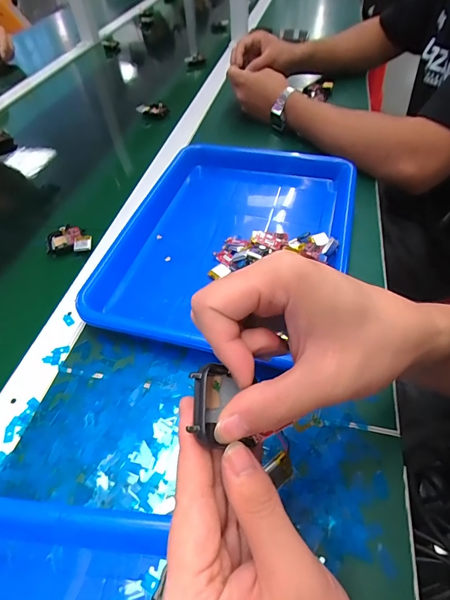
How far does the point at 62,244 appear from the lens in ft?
1.428

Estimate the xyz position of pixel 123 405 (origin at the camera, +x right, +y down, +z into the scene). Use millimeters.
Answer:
(-87, 91, 304)

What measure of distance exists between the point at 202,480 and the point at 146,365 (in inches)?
7.54

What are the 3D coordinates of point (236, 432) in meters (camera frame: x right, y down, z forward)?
(0.005, 0.060, 0.161)

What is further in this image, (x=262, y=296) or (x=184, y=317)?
(x=184, y=317)

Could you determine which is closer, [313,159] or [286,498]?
[286,498]

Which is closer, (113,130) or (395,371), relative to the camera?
(395,371)

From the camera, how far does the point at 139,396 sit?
31.0 cm

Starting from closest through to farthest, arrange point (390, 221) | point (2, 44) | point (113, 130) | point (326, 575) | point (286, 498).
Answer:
point (326, 575), point (286, 498), point (390, 221), point (2, 44), point (113, 130)

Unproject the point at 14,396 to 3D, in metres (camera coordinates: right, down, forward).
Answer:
(-0.186, 0.085, 0.312)

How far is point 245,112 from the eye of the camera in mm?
632

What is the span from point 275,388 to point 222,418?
0.028m

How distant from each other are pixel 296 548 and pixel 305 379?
67mm

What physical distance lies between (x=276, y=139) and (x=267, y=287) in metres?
0.535

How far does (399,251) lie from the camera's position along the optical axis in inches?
28.53

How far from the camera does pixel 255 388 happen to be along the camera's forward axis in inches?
6.45

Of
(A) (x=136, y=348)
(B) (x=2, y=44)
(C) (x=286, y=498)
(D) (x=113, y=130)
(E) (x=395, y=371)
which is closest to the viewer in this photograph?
(E) (x=395, y=371)

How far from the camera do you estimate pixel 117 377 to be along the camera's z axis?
0.323 m

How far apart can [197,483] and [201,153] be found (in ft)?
1.556

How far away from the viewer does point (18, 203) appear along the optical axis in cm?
114.0

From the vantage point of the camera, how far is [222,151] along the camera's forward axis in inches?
20.34

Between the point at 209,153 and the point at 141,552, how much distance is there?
47.8cm

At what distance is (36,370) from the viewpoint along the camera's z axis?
1.077 feet
